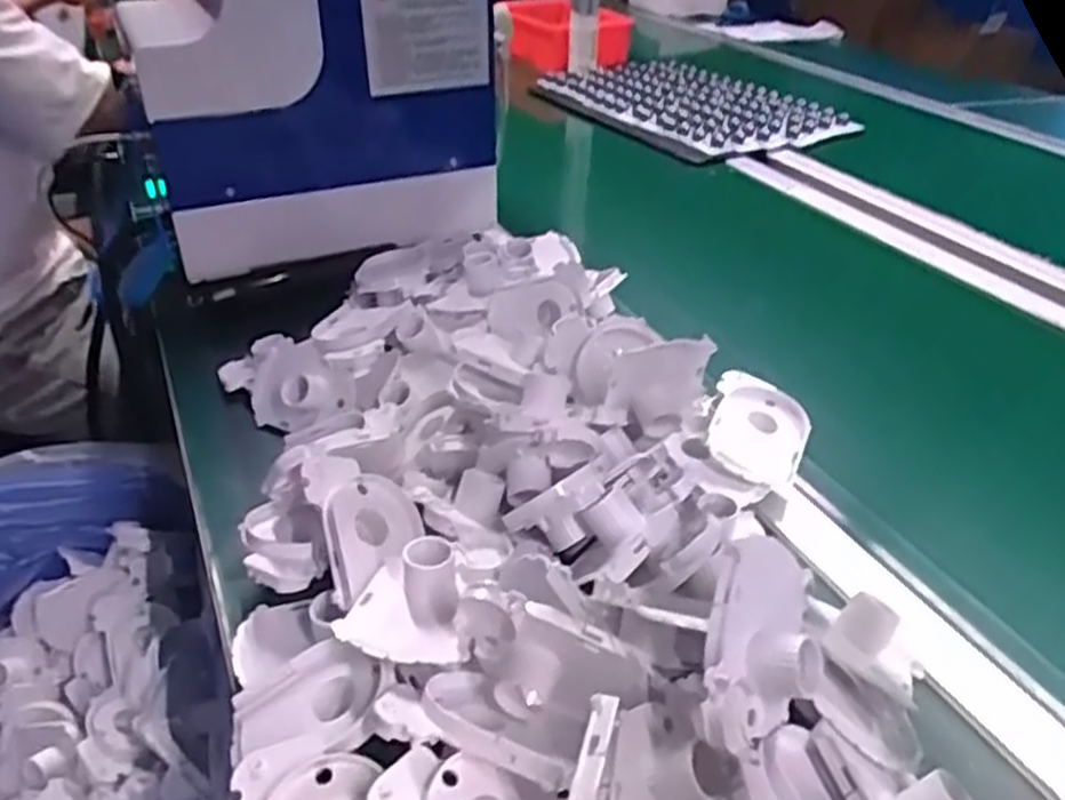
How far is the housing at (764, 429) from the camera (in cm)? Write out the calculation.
Opposite edges: (713, 413), (804, 450)
True span ~ 6.9 cm
Apparent span = sqrt((804 - 713)**2 + (450 - 413)**2) = 98 px
Focal length ~ 840 px
Distance from the camera = focal length * true span / apparent span = 840 * 6.9 / 98 = 59.1 cm
